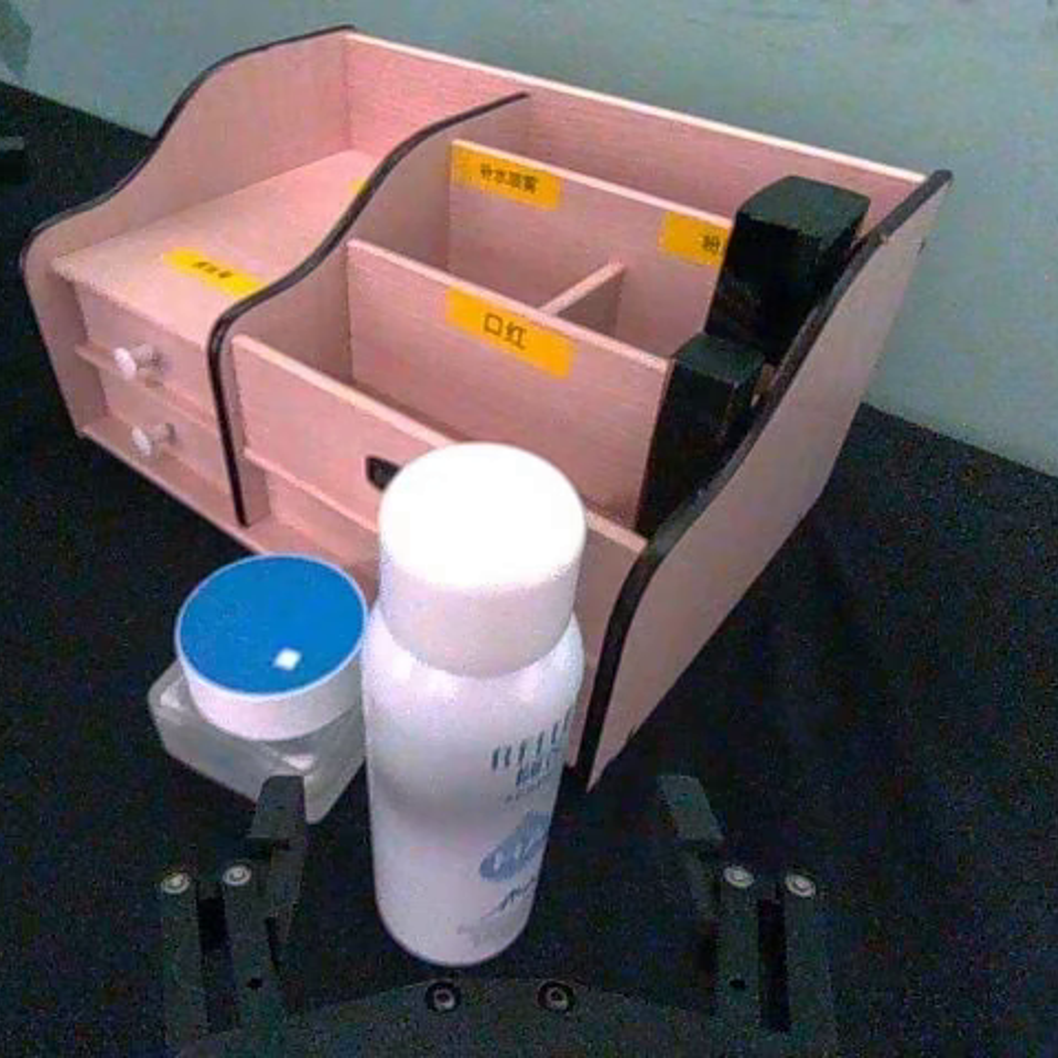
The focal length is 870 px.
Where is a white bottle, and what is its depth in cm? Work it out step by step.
Pixel: (474, 704)
Edge pixels: (361, 703), (575, 707)
Apparent size = √((575 - 361)² + (707 - 703)²) = 214 px
Real size ≈ 4.1 cm
Depth = focal length · real size / apparent size = 870 · 4.1 / 214 = 16.7 cm
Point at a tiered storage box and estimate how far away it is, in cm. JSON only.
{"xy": [470, 375], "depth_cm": 30.4}
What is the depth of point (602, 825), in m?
0.260
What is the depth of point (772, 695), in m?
0.294
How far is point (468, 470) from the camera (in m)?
0.152
